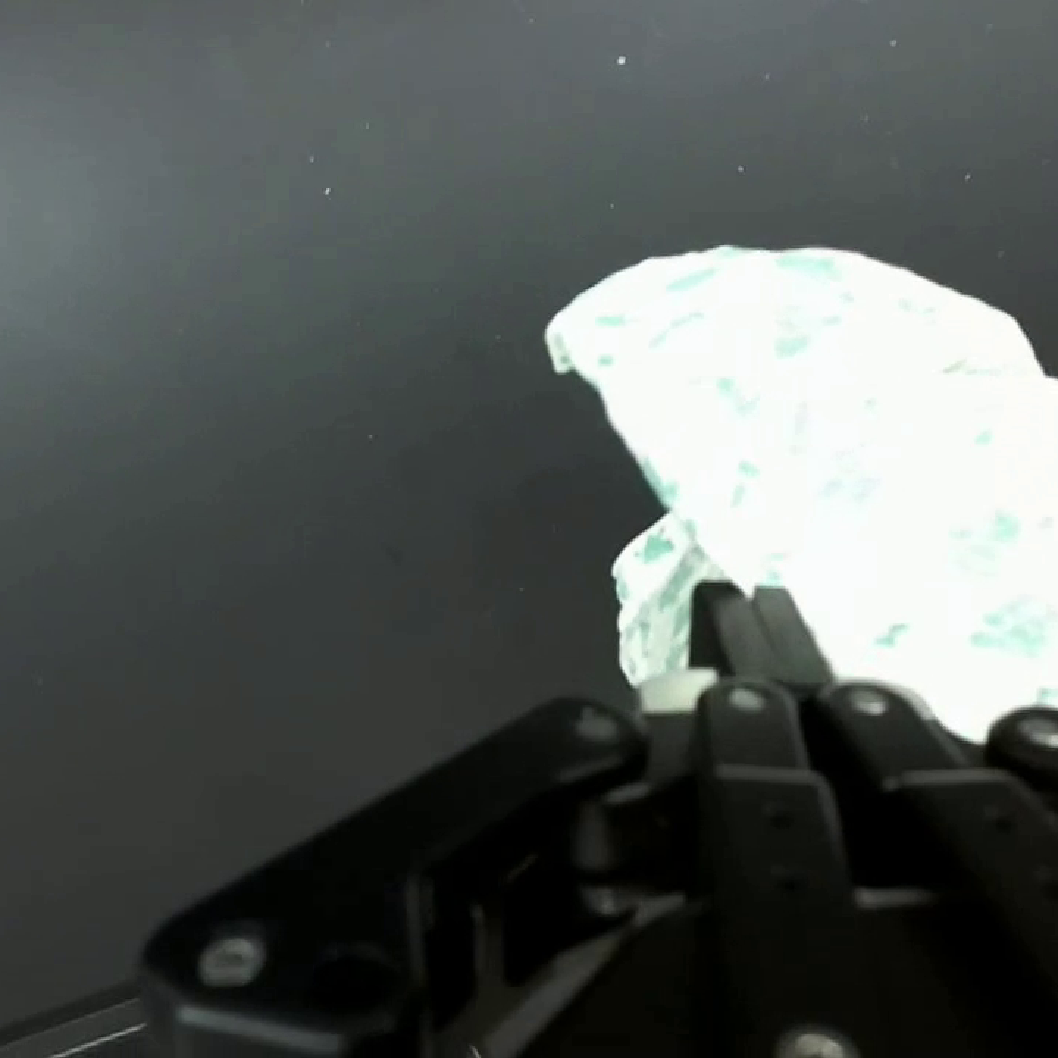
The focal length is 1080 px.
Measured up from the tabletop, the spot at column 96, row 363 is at 0.0 centimetres.
